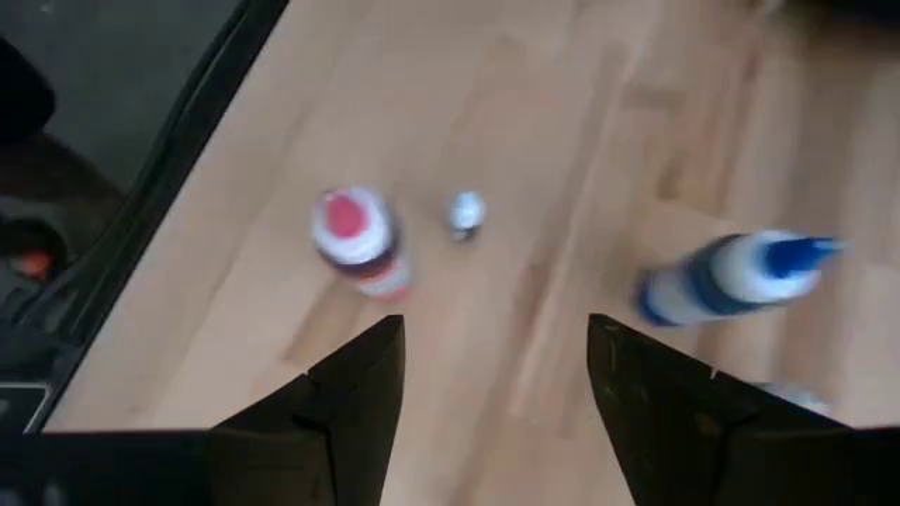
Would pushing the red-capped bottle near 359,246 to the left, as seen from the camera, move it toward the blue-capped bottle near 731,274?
no
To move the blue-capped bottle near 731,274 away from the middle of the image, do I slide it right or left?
right
